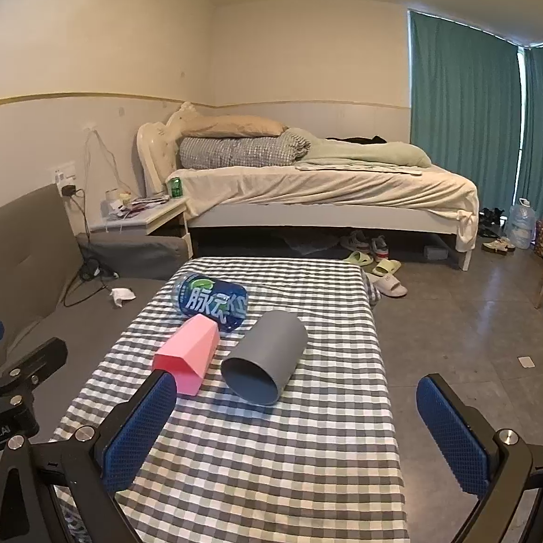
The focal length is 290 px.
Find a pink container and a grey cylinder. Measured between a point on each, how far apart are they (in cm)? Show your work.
Pink container: pixel (185, 356), depth: about 29.3 cm
Grey cylinder: pixel (260, 364), depth: about 27.7 cm
Gap in the image plane: about 8.6 cm
Depth gap = 29.3 - 27.7 = 1.6 cm
Total distance = sqrt(gap in the image plane^2 + depth gap^2) = sqrt(8.6^2 + 1.6^2) = 8.7 cm
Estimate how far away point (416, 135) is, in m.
2.67
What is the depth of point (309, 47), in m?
2.26
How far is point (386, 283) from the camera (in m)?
1.49
